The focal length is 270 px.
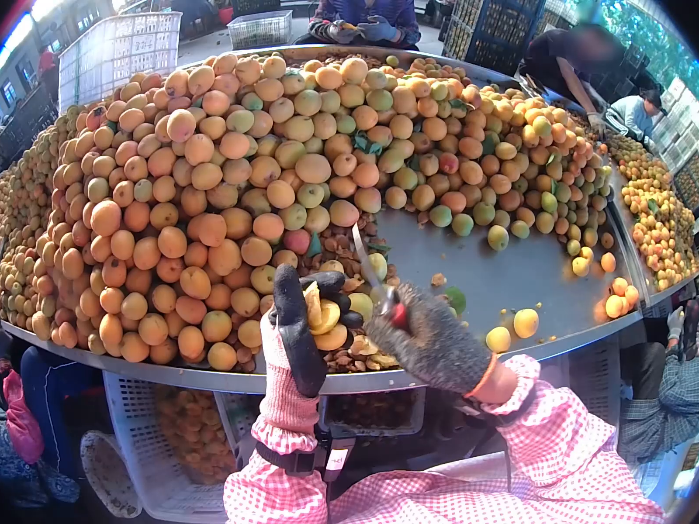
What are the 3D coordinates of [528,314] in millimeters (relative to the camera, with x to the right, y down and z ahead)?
(312, 89, 386)

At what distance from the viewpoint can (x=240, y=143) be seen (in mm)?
349

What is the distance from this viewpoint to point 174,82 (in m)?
0.284

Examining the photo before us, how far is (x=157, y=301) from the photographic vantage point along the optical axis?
0.309 m

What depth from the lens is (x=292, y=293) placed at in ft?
0.772

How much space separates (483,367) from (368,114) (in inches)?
17.51

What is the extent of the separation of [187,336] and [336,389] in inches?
8.55

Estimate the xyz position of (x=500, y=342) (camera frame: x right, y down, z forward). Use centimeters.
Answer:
(24.0, 12.5, 36.4)

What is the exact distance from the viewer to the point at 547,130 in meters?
0.434

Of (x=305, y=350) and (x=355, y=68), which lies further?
(x=355, y=68)

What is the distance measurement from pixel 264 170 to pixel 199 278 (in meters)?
0.191

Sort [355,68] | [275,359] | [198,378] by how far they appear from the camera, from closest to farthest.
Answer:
[275,359] → [198,378] → [355,68]

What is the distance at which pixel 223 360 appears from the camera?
331 mm

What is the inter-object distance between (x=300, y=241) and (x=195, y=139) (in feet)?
0.761

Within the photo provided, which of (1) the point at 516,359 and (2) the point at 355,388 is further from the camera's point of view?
(2) the point at 355,388

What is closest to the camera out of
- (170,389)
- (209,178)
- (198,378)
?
(198,378)

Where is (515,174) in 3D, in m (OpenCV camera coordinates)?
(0.358, -0.193, 0.479)

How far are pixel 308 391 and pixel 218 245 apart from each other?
0.238 meters

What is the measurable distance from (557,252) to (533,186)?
166 mm

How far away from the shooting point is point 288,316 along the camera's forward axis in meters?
0.227

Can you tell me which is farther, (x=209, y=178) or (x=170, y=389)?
(x=170, y=389)

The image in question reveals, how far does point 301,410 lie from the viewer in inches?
8.72

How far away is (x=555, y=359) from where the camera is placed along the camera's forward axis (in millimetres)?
327
